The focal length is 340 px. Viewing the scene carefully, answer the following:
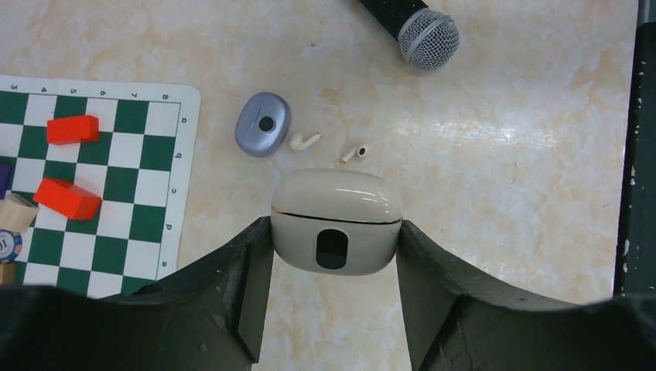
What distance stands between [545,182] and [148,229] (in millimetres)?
390

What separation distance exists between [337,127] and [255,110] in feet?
0.26

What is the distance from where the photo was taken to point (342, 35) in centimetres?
34.2

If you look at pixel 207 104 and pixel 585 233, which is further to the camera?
pixel 207 104

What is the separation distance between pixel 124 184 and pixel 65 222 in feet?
0.25

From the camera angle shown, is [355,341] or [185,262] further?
[185,262]

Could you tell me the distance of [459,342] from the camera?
71 millimetres

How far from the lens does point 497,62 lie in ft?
1.05

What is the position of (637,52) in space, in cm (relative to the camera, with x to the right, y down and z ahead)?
(28.2, -12.4, 30.8)

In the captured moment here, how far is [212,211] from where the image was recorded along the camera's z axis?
0.34 m

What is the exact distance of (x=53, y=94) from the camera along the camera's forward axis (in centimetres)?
37.1

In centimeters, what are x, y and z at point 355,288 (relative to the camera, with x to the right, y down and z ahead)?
(2.1, 9.7, 31.5)

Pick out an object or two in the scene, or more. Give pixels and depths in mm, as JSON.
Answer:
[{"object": "lavender-grey case", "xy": [263, 124], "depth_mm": 313}, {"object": "black microphone", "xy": [421, 31], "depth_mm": 284}, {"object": "cream charging case", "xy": [336, 220], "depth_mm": 125}]

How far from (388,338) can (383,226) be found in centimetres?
22.2

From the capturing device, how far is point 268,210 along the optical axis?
33.2 cm

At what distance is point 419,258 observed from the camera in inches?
4.09

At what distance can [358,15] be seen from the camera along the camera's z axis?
0.34 metres
